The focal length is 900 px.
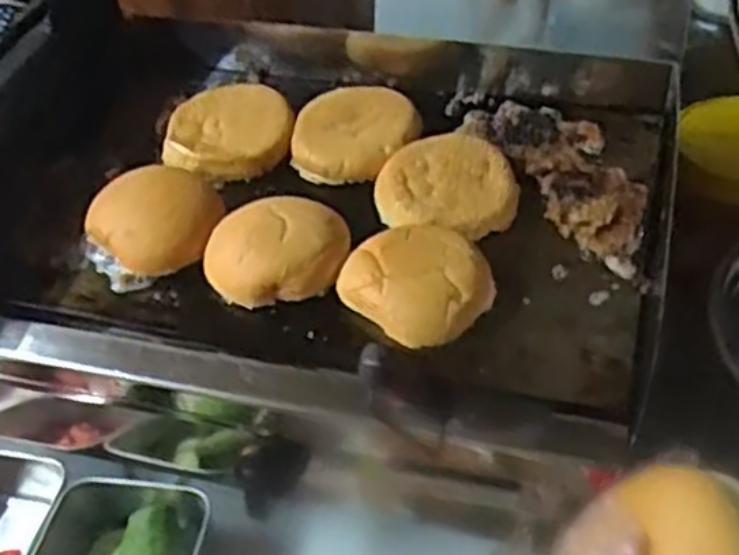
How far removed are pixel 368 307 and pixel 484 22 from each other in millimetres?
292

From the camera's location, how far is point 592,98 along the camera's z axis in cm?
65.8

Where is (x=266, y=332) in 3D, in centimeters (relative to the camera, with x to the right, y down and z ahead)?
(-6.2, 3.3, 54.4)

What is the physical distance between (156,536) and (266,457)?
0.299ft

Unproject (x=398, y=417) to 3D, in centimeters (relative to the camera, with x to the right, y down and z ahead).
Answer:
(1.6, 7.8, 49.9)

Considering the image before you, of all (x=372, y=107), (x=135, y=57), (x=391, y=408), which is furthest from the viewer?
(x=135, y=57)

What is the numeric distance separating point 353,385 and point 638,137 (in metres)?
0.28

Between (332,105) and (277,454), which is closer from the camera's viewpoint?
(277,454)

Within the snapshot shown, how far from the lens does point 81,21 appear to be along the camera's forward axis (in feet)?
2.17

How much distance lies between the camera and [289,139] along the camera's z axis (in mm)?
644

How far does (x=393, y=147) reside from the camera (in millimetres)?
614

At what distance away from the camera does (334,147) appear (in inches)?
24.57

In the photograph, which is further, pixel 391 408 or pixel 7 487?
pixel 7 487

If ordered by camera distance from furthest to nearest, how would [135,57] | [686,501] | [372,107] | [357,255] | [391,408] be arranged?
[135,57], [372,107], [357,255], [391,408], [686,501]

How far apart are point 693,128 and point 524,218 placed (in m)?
0.17

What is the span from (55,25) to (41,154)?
9.0cm

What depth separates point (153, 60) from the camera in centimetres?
72.7

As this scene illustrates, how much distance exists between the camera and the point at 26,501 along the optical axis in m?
0.67

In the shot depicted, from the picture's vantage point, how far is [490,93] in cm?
67.4

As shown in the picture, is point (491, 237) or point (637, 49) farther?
point (637, 49)

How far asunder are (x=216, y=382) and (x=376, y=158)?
0.654 feet

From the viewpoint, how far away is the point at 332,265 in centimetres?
54.5

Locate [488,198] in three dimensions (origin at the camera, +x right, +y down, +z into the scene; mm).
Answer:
(76, -50, 574)
